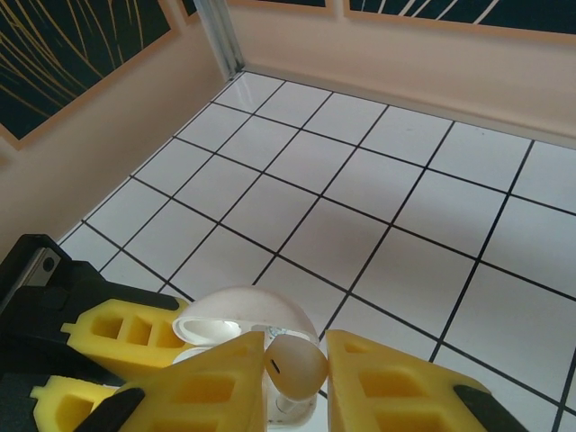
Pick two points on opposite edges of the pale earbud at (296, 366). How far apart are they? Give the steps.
True size ~ 1.6 cm
Endpoints: (287, 335), (306, 399)
Apparent size = sqrt((306 - 287)**2 + (399 - 335)**2) = 67 px
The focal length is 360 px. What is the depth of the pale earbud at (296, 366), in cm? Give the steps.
Distance from the camera = focal length * true size / apparent size = 360 * 1.6 / 67 = 8.6 cm
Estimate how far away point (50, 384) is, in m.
0.113
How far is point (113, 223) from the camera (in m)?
0.521
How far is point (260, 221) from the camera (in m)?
0.466
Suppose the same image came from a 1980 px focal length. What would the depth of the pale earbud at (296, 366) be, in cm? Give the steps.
Distance from the camera = focal length * true size / apparent size = 1980 * 1.6 / 67 = 47.3 cm
